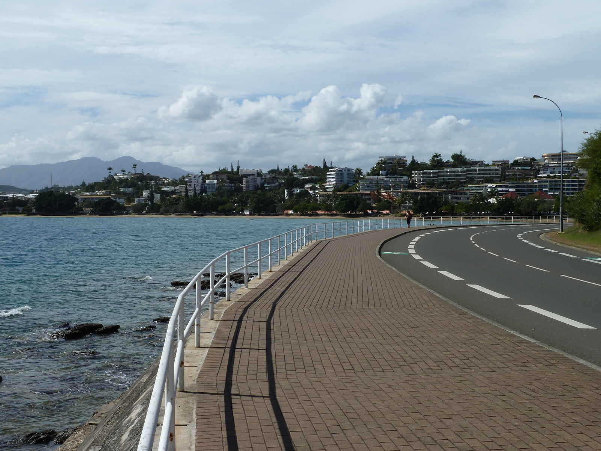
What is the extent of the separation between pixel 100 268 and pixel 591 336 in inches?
1372

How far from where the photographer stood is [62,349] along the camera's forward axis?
14531 mm

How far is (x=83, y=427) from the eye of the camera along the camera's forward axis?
8586mm

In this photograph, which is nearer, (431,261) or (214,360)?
(214,360)

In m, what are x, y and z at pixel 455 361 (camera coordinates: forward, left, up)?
(6.12, -1.78, -1.56)

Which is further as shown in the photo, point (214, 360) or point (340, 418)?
point (214, 360)

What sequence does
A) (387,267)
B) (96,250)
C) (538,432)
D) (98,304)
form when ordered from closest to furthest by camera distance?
(538,432) → (387,267) → (98,304) → (96,250)

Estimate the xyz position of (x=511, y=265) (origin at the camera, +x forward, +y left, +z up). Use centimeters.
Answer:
(1795, -712, -133)

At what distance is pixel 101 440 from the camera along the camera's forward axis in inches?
239

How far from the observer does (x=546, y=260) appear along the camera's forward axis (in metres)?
19.9

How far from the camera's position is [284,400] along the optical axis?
15.8 feet

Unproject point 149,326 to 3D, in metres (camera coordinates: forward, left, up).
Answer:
(16.78, 4.76, -3.18)

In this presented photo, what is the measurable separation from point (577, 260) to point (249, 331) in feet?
55.2

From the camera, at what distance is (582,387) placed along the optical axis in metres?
5.23

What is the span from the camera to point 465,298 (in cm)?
1109

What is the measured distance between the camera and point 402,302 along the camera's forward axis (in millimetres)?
10062

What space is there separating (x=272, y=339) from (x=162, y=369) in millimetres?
4085

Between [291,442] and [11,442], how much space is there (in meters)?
7.18

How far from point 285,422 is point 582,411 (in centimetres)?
257

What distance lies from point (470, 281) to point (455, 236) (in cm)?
2234

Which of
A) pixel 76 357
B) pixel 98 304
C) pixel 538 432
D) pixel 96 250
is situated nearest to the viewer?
pixel 538 432

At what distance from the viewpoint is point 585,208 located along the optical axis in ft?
103

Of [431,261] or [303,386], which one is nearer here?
[303,386]
